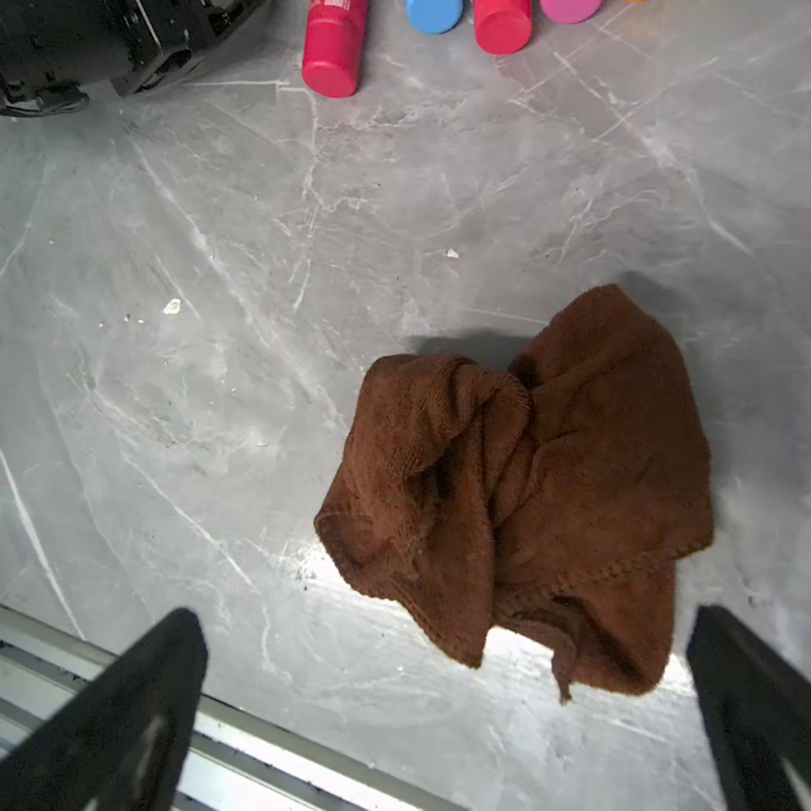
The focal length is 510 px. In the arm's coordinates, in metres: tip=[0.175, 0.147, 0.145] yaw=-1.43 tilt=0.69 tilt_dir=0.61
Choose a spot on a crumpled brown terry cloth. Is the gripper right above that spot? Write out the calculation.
Crumpled brown terry cloth: pixel (533, 485)
Going straight down, the gripper lands at: (534, 523)
Error right in the picture ≈ 0.001 m
Error up in the picture ≈ 0.015 m
Picture right, in the arm's axes = (cos(yaw), sin(yaw)) = (cos(-1.43), sin(-1.43)) = (0.140, -0.990)
Picture up, in the arm's axes = (-sin(yaw), cos(yaw)) = (0.990, 0.140)
Move = error right · picture right + error up · picture up = 0.001 · (0.140, -0.990) + 0.015 · (0.990, 0.140) = (0.015, 0.001) m
Goal = tip + move = (0.175, 0.147) + (0.015, 0.001) = (0.190, 0.148) m
Length of the move = √(0.015² + 0.001²) = 0.015 m
Lined up (within 0.02 m)? 0.015 < 0.02, so yes
